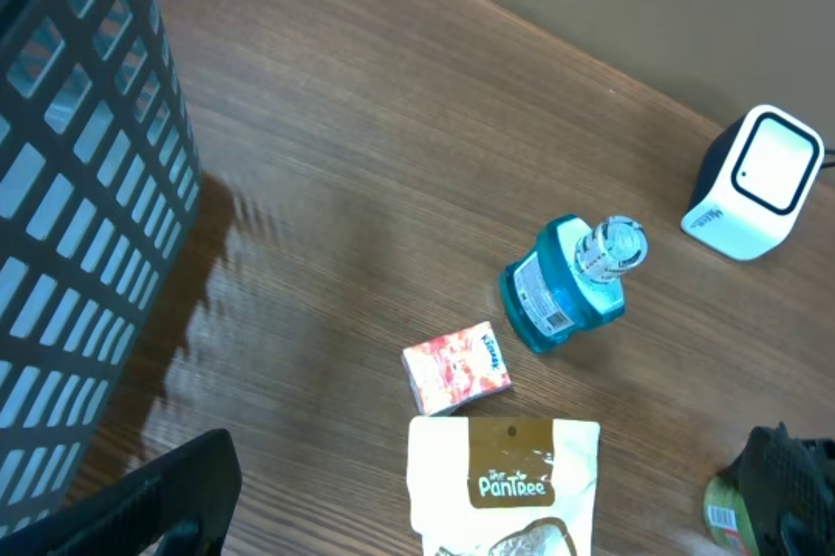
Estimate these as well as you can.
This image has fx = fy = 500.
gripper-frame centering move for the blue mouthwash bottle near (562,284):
4 centimeters to the right; 7 centimeters down
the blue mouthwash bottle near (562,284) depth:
32 centimeters
